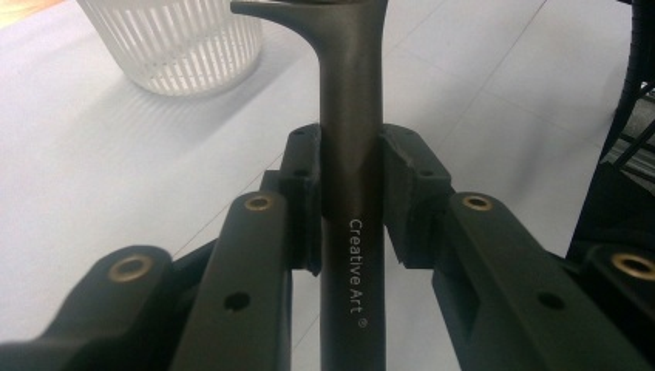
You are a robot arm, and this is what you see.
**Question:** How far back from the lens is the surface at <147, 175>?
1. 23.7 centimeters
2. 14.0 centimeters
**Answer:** 1. 23.7 centimeters

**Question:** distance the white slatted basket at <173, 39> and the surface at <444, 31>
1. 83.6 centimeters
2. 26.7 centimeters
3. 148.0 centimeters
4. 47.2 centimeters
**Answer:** 2. 26.7 centimeters

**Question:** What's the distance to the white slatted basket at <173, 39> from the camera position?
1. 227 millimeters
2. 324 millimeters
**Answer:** 1. 227 millimeters

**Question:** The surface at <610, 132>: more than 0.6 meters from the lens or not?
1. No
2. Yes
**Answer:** 1. No

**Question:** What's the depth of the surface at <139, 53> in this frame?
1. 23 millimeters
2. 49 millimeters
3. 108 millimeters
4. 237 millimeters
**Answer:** 4. 237 millimeters

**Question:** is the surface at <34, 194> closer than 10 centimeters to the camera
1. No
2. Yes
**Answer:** 1. No

